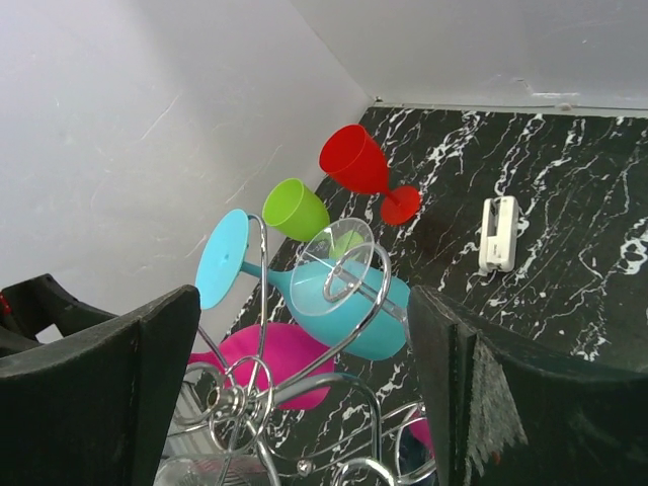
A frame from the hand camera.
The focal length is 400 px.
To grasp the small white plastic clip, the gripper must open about 1.7 inches.
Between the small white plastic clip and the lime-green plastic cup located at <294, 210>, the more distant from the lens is the lime-green plastic cup.
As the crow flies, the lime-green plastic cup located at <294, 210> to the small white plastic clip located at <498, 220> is 11.7 inches.
